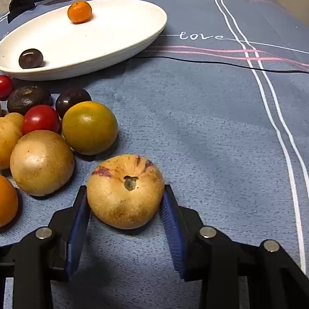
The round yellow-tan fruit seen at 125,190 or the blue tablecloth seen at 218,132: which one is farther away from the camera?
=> blue tablecloth
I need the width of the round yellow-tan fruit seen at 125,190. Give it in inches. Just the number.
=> 1.5
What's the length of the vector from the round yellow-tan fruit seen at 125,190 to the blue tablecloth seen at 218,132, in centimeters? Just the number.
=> 9.5
